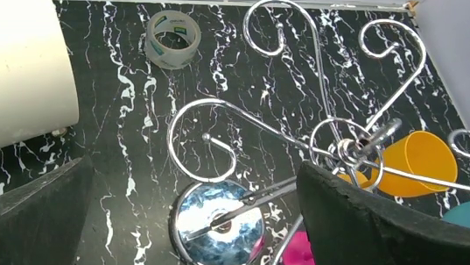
**would 23 cm of forward travel leave the gripper short of the white cylinder at pixel (0, 87)**
no

**do i go right to grab the white cylinder at pixel (0, 87)?**
no

